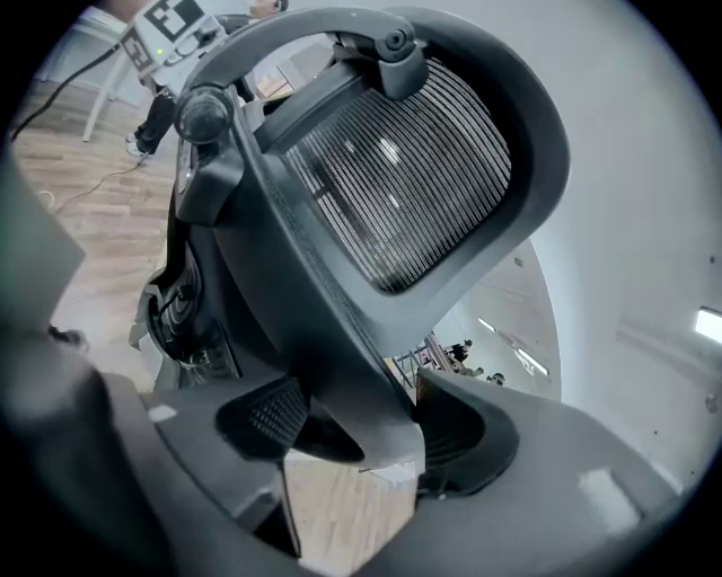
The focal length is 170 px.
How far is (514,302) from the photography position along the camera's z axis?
3.39 m
